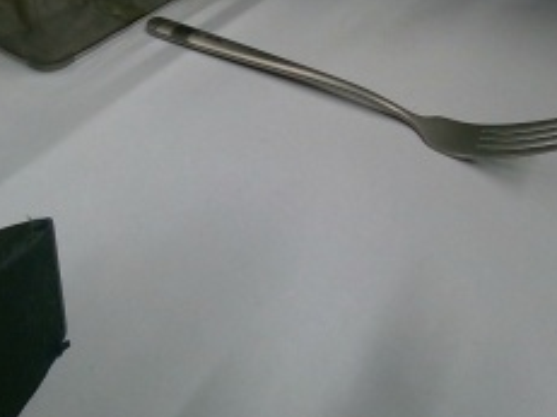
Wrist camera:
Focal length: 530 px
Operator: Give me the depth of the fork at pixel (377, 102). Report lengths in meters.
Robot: About 0.224 m.
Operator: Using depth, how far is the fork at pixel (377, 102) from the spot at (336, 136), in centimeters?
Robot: About 2.8 cm.
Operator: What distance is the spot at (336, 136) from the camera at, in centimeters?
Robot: About 21.1 cm.
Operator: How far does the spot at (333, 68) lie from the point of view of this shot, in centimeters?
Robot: About 24.3 cm.
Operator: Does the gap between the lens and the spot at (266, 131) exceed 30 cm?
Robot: No.
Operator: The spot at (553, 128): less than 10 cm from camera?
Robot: No.
